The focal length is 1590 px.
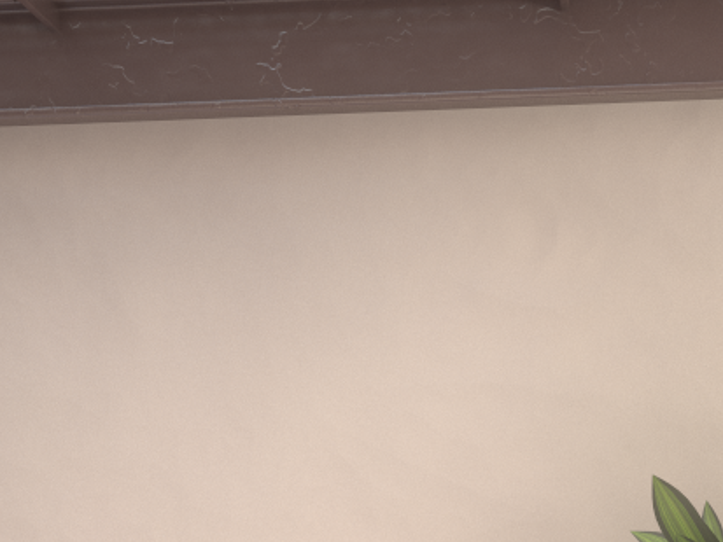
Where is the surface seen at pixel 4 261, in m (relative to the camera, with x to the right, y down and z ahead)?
(-0.62, 0.00, 2.95)

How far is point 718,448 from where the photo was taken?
2695mm

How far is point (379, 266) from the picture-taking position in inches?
112

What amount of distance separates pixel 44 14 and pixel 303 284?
60 centimetres

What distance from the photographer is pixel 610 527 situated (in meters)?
2.70

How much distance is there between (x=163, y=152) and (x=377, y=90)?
39 centimetres

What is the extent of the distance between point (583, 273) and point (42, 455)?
999 mm

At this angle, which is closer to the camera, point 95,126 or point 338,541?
point 338,541

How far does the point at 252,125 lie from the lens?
2.92 meters

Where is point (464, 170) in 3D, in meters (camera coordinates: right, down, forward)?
(0.18, -0.16, 2.85)

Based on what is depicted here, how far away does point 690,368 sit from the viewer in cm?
273

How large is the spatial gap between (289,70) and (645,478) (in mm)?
917

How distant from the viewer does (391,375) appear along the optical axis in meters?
2.81

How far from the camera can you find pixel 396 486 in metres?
2.77

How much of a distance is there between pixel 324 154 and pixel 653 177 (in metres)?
0.56

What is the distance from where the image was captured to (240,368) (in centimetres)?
285

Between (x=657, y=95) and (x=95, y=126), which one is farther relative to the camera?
(x=95, y=126)

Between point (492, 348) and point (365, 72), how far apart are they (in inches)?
20.0

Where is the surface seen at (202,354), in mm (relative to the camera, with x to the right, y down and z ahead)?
(-277, 147, 2868)

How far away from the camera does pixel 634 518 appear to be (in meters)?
2.70
